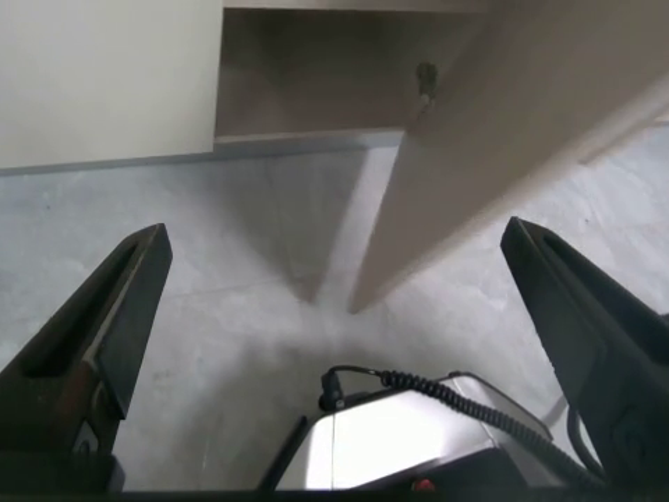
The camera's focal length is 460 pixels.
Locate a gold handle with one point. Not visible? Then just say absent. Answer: absent
In three-dimensional space, how far apart are the floor seen at [209, 364] and point [9, 219]? Not visible? Then just say absent. Answer: 39.1 centimeters
